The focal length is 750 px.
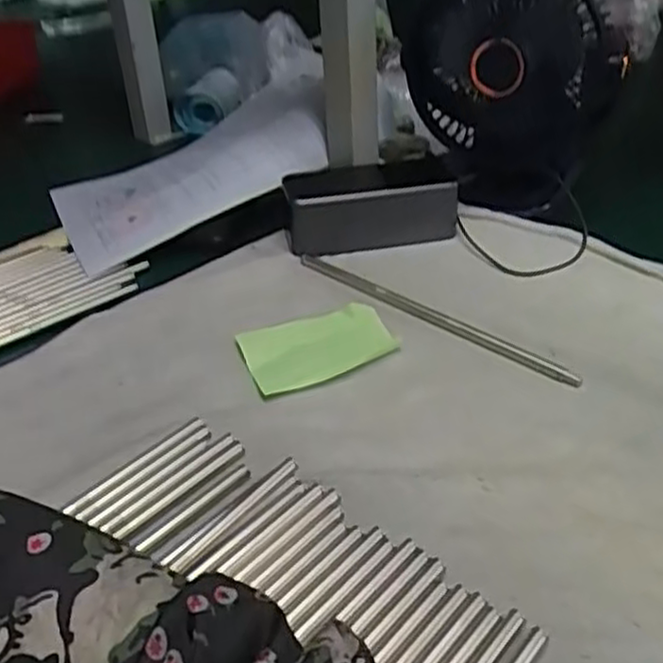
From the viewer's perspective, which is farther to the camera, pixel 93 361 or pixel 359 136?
pixel 359 136

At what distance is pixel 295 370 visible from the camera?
0.46 meters

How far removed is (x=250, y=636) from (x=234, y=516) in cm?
14.6

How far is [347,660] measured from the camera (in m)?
0.23

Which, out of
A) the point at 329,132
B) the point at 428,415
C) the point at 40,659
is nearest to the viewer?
the point at 40,659

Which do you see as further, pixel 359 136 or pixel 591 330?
pixel 359 136

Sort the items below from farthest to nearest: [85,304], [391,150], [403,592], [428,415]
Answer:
[391,150] > [85,304] > [428,415] > [403,592]

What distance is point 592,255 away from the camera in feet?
1.88

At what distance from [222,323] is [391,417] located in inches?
6.08

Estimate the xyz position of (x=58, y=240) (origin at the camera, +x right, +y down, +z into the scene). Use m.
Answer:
(-0.233, -0.078, 0.640)

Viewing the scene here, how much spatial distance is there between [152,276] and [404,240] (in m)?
0.20

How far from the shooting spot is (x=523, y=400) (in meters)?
0.43

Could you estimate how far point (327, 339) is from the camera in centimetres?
48.6

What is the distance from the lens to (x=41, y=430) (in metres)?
0.44

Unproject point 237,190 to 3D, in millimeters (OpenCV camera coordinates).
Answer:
(-77, -116, 619)

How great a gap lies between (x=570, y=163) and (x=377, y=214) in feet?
0.61

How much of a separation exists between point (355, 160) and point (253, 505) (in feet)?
1.16

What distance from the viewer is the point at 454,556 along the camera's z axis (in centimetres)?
34.1

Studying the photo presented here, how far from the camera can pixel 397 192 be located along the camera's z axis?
591mm

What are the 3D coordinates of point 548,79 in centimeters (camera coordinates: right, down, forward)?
(16.4, -19.1, 58.0)

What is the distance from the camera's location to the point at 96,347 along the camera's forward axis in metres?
0.51

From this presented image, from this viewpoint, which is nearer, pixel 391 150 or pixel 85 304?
pixel 85 304

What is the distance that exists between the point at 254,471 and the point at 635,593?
19.0 cm
